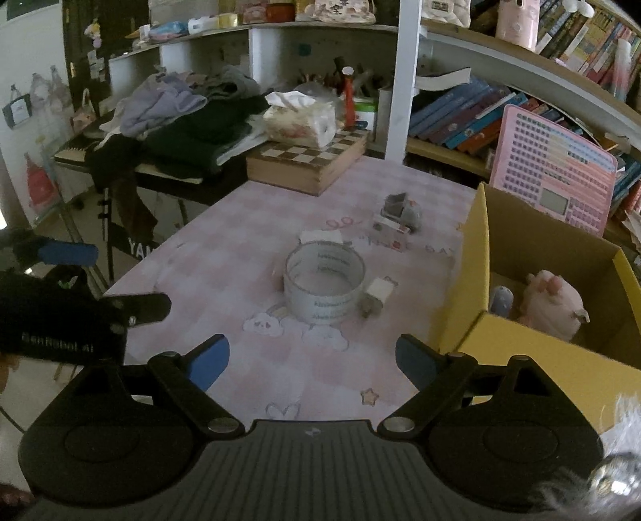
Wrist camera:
> distance camera the pink plush at pixel (552, 304)
(in centimeters) Just the number.
24.7
> Estimate the distance between the camera and the point at (354, 95). (in centimeters) Just the number.
66.3
> How far from the camera would you say the point at (176, 216) is in centimeters? Just the number.
118.8
> If I drew a straight line from the small box at pixel (390, 230) to the point at (354, 95), how long would it be in centimeters? Just the number.
47.8
